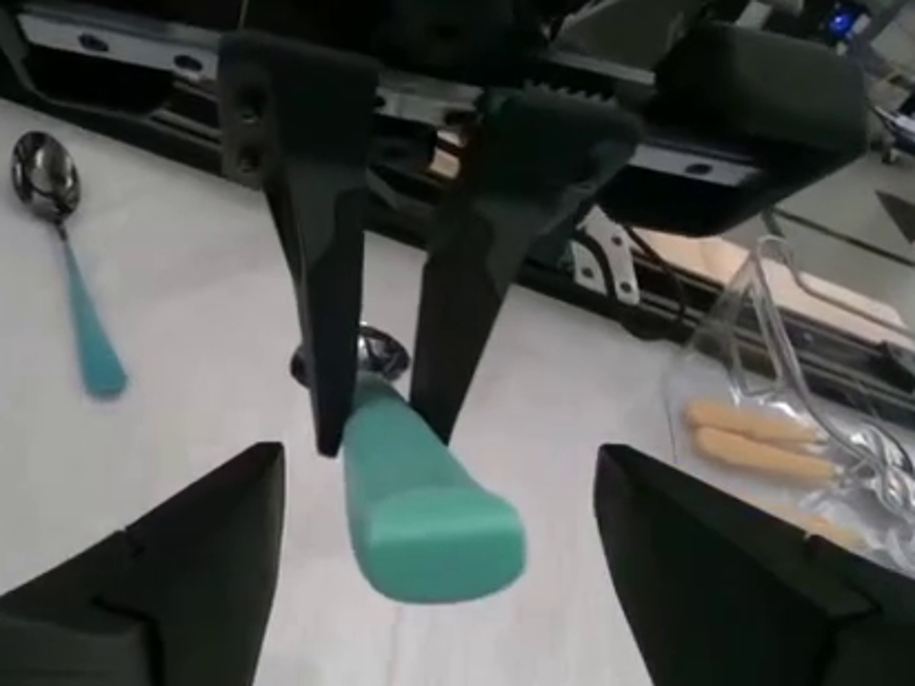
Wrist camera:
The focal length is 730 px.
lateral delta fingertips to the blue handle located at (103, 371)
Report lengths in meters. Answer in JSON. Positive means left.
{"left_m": 0.135}
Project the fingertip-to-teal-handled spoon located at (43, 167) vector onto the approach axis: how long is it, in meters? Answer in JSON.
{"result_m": 0.309}
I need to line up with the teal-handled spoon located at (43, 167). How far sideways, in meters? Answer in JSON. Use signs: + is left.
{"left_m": 0.190}
